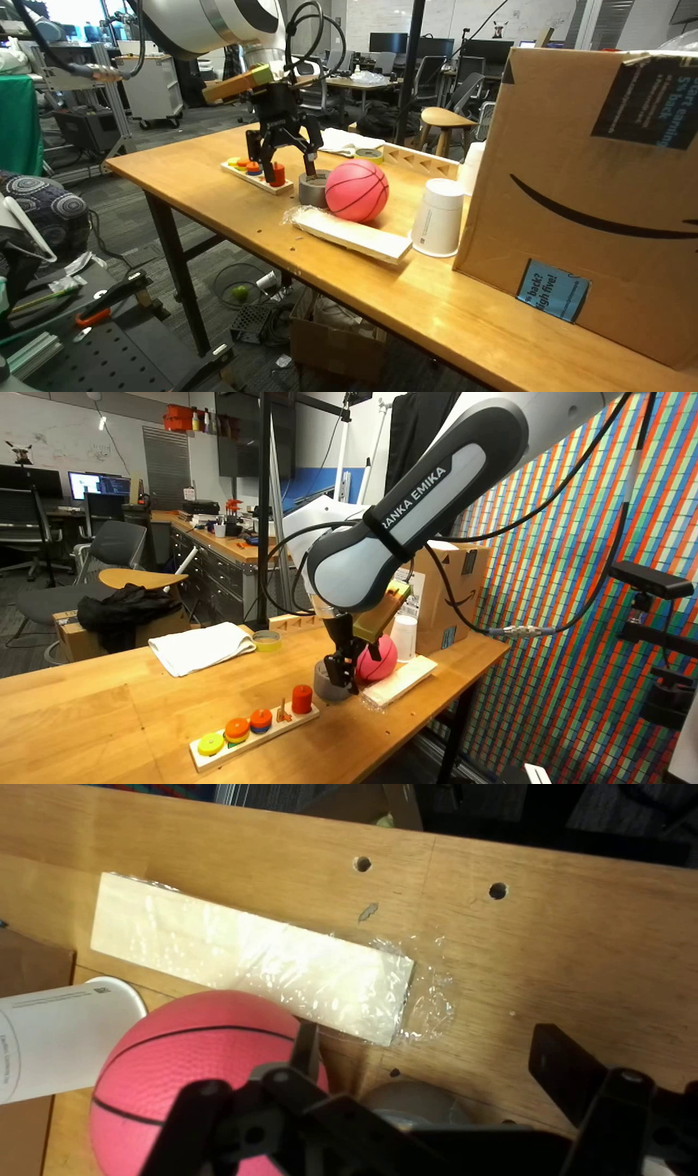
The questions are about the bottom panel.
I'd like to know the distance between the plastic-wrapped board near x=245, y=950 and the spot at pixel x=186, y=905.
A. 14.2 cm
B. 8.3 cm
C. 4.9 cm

C

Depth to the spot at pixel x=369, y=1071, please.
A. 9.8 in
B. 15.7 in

A

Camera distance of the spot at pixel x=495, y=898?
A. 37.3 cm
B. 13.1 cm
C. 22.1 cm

C

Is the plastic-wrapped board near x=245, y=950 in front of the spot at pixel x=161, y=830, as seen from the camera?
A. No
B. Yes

B

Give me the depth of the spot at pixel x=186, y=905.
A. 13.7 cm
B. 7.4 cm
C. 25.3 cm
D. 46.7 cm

C

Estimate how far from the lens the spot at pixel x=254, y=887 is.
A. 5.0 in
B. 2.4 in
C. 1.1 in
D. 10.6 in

D

